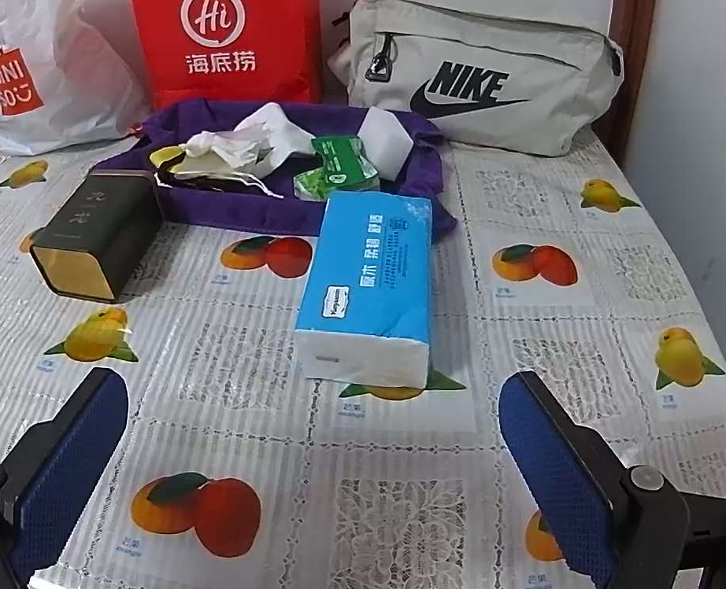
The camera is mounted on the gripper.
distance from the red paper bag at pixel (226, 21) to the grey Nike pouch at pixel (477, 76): 313 mm.
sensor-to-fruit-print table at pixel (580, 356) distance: 357 mm.
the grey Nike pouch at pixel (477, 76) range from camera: 520 mm.
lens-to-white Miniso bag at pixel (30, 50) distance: 428 mm.
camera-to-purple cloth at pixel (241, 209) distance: 440 mm.
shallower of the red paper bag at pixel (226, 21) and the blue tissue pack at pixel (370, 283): The blue tissue pack.
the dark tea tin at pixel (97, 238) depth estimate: 352 mm.
